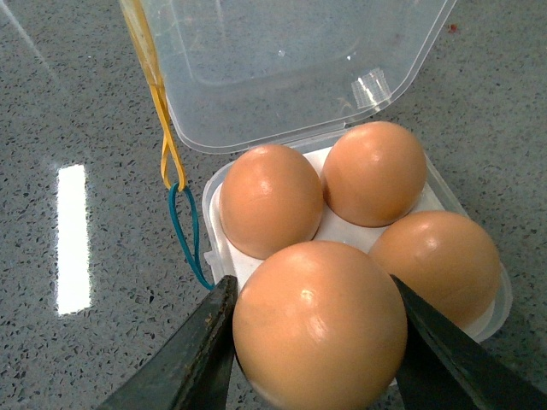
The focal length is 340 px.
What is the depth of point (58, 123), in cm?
21.7
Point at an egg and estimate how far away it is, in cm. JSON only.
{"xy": [320, 316], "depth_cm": 6.9}
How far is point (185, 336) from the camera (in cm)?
7.3
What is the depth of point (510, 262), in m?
0.166
